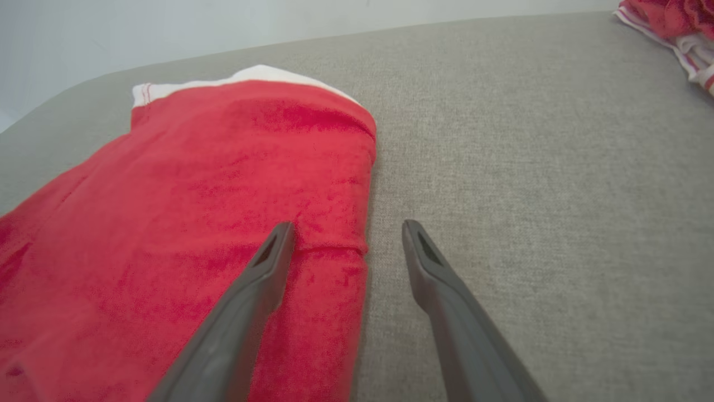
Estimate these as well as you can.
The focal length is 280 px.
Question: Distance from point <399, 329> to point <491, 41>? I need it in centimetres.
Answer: 25.4

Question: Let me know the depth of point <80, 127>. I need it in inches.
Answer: 10.3

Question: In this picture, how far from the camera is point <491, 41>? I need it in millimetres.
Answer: 232

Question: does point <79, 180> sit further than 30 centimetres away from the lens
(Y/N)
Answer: N

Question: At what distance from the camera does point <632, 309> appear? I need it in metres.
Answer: 0.097

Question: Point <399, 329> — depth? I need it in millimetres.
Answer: 108

